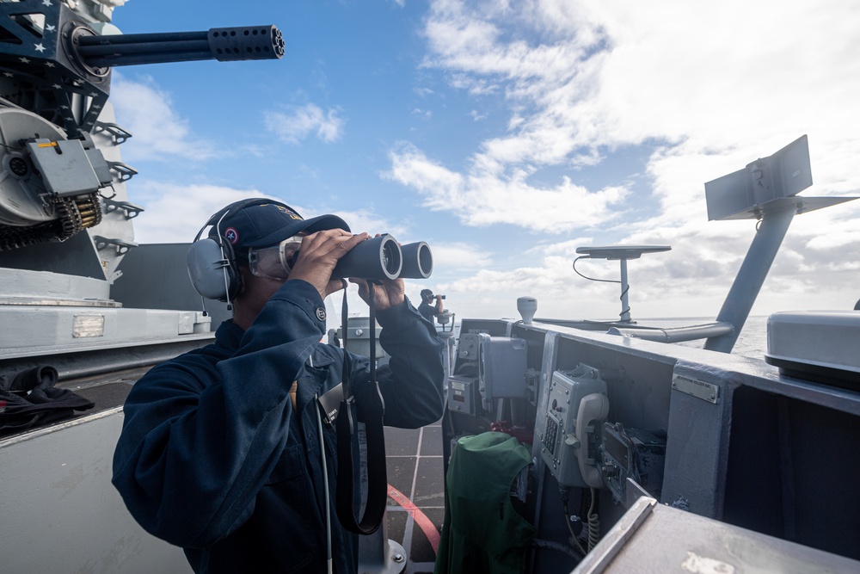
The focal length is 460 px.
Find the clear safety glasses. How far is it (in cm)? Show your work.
Position in the image: (274, 259)
Edge pixels: (251, 270), (301, 245)
Size in pixels = √((301 − 251)² + (270 − 245)²) = 56 px
Real size ≈ 10.1 cm
Depth = focal length × real size / size in pixels = 460 × 10.1 / 56 = 83.0 cm
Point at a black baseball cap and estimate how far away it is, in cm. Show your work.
Position in the image: (269, 225)
Edge pixels: (209, 231), (343, 220)
Size in pixels = √((343 − 209)² + (231 − 220)²) = 134 px
Real size ≈ 25.1 cm
Depth = focal length × real size / size in pixels = 460 × 25.1 / 134 = 86.2 cm
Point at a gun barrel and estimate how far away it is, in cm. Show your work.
Position in the image: (181, 46)
Edge pixels: (76, 52), (283, 41)
Size in pixels = √((283 − 76)² + (52 − 41)²) = 207 px
Real size ≈ 89.6 cm
Depth = focal length × real size / size in pixels = 460 × 89.6 / 207 = 199.1 cm
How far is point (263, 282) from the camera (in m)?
0.844
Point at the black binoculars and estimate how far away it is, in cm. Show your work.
Position in the image: (385, 260)
Edge pixels: (337, 262), (432, 257)
Size in pixels = √((432 − 337)² + (262 − 257)²) = 95 px
Real size ≈ 16.8 cm
Depth = focal length × real size / size in pixels = 460 × 16.8 / 95 = 81.3 cm
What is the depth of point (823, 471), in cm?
62.0
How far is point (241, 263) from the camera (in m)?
0.844
